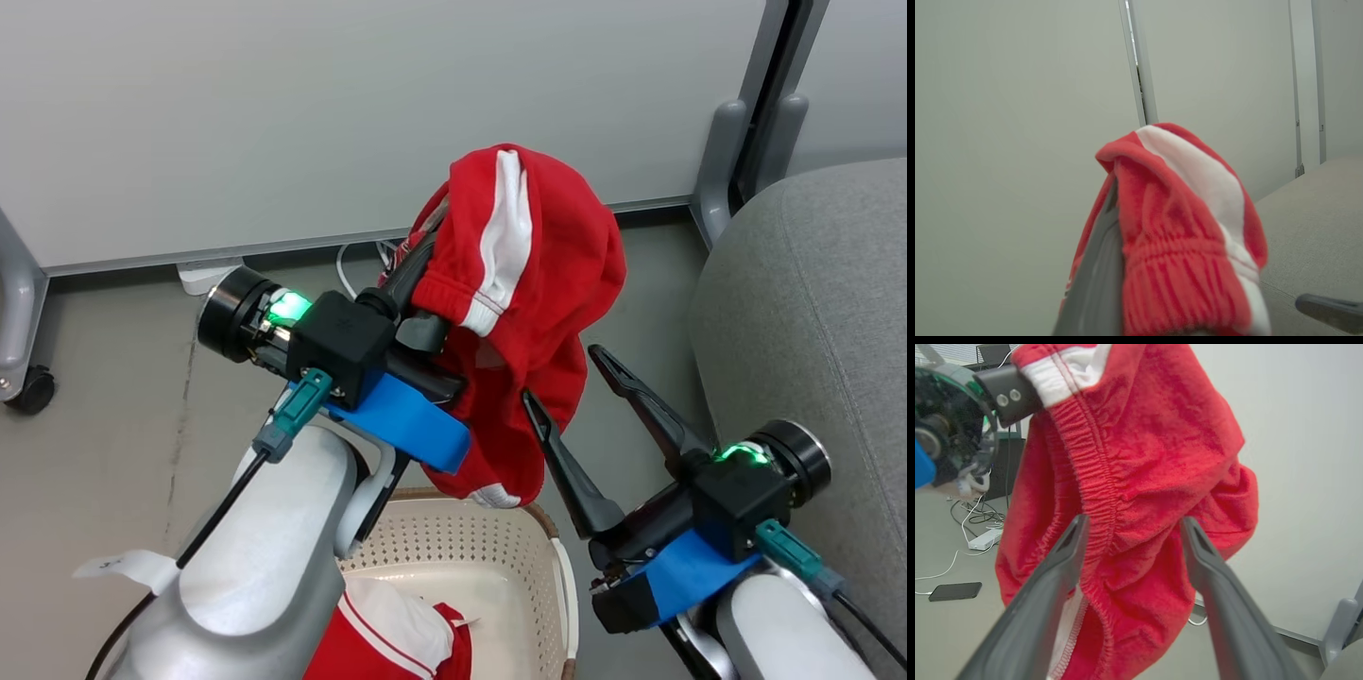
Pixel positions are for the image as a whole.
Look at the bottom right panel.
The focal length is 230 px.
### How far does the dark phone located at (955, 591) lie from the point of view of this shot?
83.7 cm.

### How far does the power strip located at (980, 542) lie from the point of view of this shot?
115.4 cm.

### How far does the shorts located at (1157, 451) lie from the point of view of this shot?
11.5 cm.

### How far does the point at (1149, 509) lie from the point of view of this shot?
10.9 cm.

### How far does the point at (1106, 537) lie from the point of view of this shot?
10.7 cm.

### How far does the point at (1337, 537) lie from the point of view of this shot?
55.9 cm.

